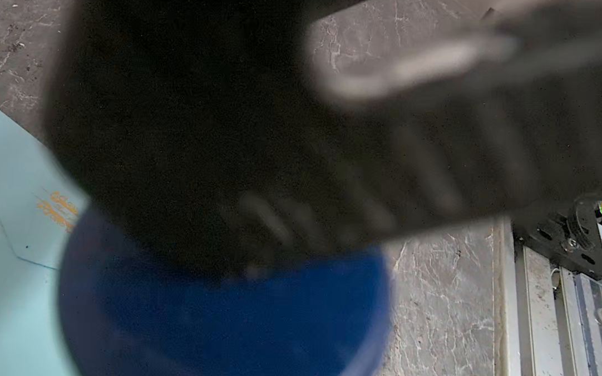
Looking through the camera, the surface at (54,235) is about 17.7 cm away.
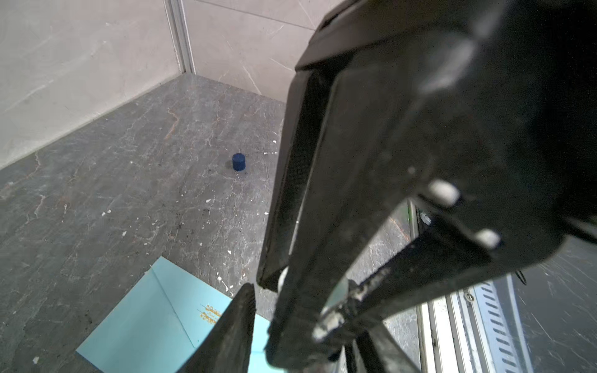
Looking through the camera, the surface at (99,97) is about 49.0 cm away.
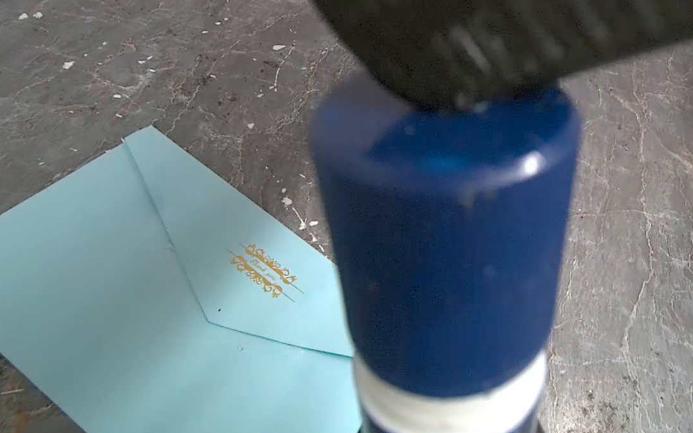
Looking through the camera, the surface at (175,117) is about 29.0 cm away.
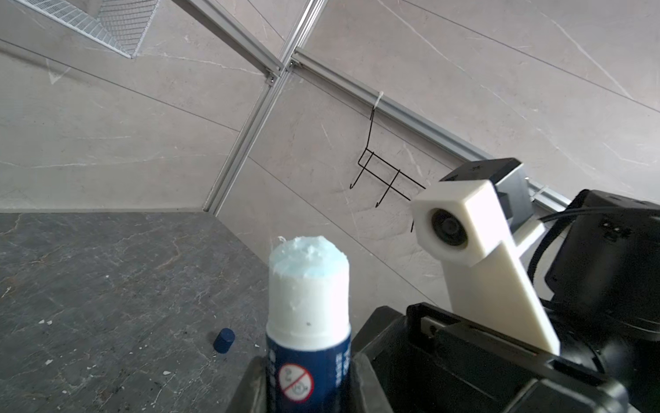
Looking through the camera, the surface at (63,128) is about 44.9 cm away.
